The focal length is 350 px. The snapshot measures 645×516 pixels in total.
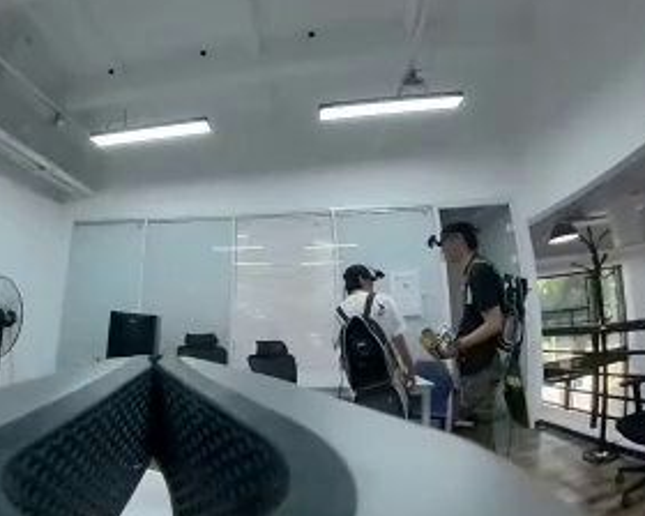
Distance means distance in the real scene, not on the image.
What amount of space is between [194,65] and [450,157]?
355.2cm

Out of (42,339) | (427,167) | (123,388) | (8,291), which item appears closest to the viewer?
(123,388)

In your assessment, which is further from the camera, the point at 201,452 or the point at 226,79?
the point at 226,79

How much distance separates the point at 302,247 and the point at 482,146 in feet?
9.531

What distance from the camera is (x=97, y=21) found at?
7.863 ft

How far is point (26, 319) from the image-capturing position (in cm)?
314.3

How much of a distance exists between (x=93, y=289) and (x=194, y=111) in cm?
277.3

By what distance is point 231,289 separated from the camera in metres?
4.163

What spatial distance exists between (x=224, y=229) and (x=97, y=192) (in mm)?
1981

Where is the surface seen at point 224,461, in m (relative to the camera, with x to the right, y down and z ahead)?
(-0.020, 0.051, 0.081)

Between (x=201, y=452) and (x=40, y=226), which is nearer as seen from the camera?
(x=201, y=452)

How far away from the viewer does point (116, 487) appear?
82 millimetres

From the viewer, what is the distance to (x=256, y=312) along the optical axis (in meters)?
4.145

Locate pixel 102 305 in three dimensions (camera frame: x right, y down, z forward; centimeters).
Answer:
(-270.8, 71.1, 384.1)

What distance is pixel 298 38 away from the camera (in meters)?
3.333

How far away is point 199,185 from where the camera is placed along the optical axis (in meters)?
4.389

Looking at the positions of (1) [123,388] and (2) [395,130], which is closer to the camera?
(1) [123,388]

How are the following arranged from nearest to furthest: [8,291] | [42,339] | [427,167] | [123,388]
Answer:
[123,388], [8,291], [42,339], [427,167]

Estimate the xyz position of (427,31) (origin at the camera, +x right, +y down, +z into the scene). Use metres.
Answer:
(1.286, -2.278, 3.455)

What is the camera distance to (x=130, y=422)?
8.9cm

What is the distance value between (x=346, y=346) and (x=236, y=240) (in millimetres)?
2245

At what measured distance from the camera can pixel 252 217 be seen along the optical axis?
4405mm

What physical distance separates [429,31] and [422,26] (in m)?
0.433
